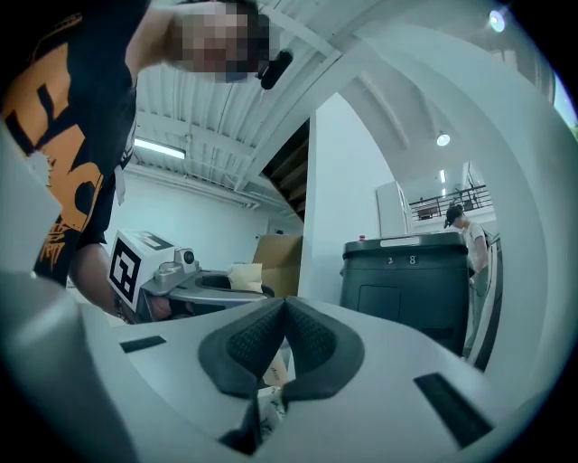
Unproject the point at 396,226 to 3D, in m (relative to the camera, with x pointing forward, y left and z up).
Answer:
(1.109, -1.022, 0.012)

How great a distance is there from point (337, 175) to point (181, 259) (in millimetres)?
1088

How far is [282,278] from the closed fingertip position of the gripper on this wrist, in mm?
717

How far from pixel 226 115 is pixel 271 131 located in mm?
771

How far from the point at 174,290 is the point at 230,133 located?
257.1 centimetres

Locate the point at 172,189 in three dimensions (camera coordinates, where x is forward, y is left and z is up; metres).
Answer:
(2.989, 3.164, 1.045)

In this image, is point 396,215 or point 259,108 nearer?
point 396,215

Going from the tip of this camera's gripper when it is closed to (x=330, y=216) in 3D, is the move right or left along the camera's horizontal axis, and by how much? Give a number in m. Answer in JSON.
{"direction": "right", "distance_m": 0.272}

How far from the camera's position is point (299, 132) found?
1705 mm

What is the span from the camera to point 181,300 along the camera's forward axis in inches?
4.58

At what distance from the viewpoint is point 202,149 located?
222.1 cm

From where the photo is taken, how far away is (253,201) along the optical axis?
361.7 centimetres

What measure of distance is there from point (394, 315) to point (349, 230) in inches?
25.93

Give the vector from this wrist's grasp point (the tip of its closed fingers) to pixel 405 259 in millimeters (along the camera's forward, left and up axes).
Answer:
(276, -408, -58)

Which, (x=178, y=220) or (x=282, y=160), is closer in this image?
(x=282, y=160)

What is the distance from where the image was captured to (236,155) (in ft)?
7.98

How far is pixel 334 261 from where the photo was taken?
0.80 m

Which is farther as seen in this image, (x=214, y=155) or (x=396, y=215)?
(x=214, y=155)

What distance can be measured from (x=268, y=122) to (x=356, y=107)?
139.0cm

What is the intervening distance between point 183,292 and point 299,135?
217.2 centimetres

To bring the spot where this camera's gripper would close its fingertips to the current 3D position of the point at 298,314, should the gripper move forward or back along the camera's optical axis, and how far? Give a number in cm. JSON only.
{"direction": "back", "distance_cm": 2.2}

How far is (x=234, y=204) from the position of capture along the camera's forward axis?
3.82 m

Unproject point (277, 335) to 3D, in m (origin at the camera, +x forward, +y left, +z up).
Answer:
(0.091, 0.009, -0.084)

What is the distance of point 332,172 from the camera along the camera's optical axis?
0.98 meters

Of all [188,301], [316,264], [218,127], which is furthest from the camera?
[218,127]

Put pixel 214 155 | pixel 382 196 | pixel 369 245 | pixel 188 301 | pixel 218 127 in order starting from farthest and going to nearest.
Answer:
pixel 214 155, pixel 218 127, pixel 382 196, pixel 369 245, pixel 188 301

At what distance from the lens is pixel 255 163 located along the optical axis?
7.492ft
